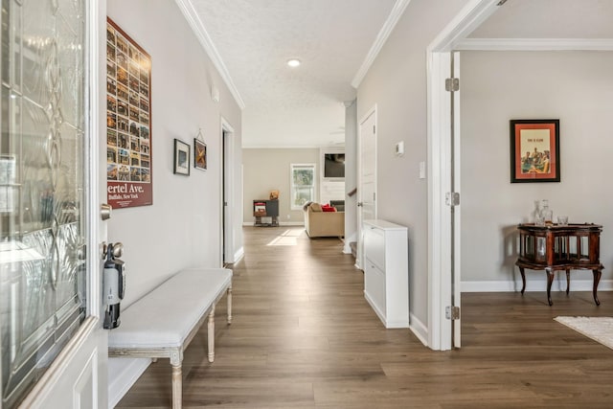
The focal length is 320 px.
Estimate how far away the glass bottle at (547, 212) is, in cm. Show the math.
Edge pixels: (546, 199), (546, 225)
Real size ~ 26.0 cm
Apparent size = 225 - 199 = 26 px
Depth = focal length * real size / apparent size = 320 * 26.0 / 26 = 320.0 cm
